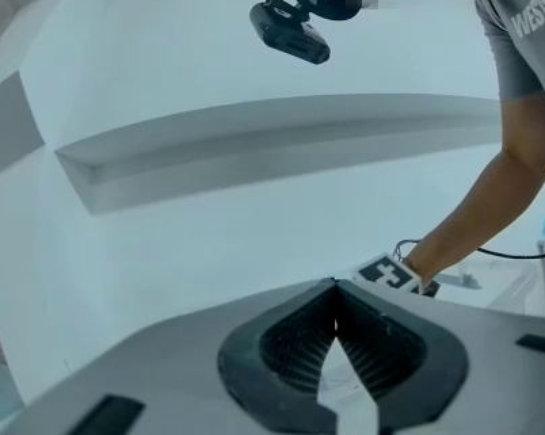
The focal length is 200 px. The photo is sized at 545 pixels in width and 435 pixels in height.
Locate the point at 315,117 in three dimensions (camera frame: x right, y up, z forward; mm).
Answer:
(112, 286, 531)

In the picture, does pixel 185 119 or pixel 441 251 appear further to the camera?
pixel 185 119

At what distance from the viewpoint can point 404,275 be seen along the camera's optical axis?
8.36 inches

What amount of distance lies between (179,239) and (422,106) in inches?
33.73

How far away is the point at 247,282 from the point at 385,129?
646 mm

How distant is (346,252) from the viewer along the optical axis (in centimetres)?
56.3

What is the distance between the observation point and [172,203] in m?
0.57

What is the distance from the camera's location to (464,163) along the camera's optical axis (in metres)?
0.57

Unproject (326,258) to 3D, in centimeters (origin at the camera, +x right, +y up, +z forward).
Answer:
(14.4, -11.7, 56.3)

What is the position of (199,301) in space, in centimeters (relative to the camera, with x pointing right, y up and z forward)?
(-19.8, -22.4, 56.1)

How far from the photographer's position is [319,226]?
566 millimetres

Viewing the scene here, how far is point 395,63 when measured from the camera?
41.5 cm

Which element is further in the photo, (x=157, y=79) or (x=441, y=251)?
(x=157, y=79)

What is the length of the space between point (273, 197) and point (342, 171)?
218 millimetres

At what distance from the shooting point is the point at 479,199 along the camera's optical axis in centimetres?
19.3

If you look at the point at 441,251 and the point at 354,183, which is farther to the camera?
the point at 354,183

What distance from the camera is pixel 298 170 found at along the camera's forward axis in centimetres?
57.2

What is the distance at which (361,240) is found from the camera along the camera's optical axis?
56.3 cm

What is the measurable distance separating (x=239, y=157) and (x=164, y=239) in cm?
30.0

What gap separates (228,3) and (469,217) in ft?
2.72

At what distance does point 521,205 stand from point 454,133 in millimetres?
663
